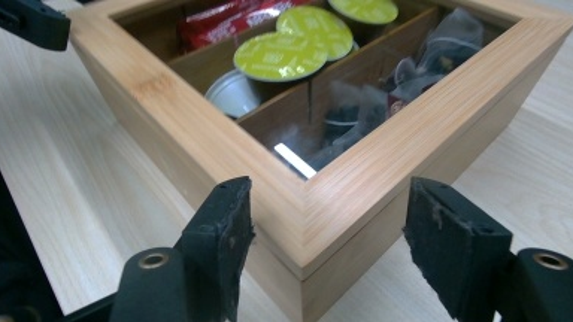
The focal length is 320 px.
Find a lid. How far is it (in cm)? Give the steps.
Position in the image: (278, 57)
Edge pixels: (235, 57), (326, 57)
Size in pixels = 326 - 235 = 91 px
Actual size ≈ 5.1 cm
Distance from the camera = focal length × actual size / size in pixels = 320 × 5.1 / 91 = 17.9 cm
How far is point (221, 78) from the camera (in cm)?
20.3
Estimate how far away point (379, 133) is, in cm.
13.5
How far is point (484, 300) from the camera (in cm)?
7.2
